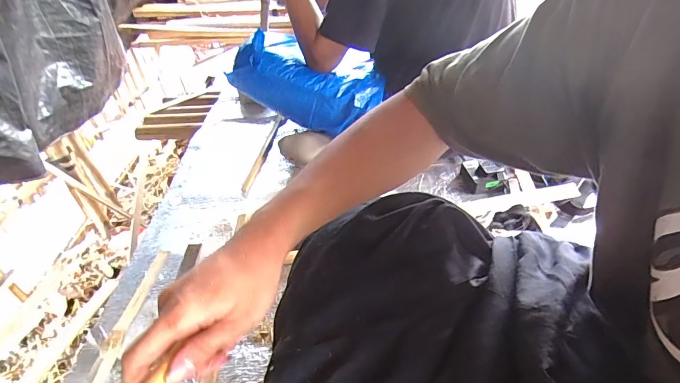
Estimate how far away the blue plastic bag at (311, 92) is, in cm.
84.1
